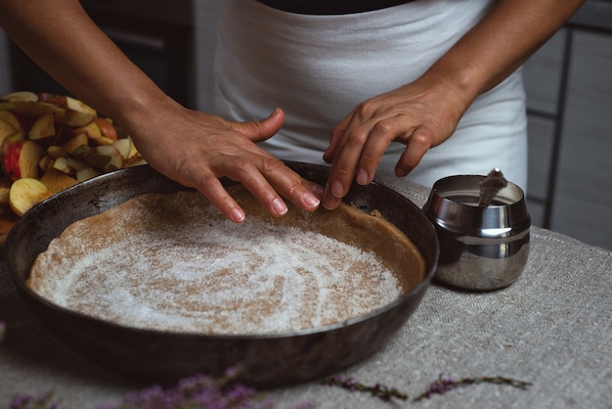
Operator: For the metal container with lid seen at (478,233), is its width over 0.035 m?
Robot: yes
Operator: Give the depth of the metal container with lid seen at (478,233) relative to the camera.
Robot: 0.894 m
Operator: Using depth, how far is the metal container with lid seen at (478,233) from the sliced apple seen at (39,110)?
Robot: 0.447 m
Operator: the depth at the sliced apple seen at (39,110)?
Robot: 1.073 m
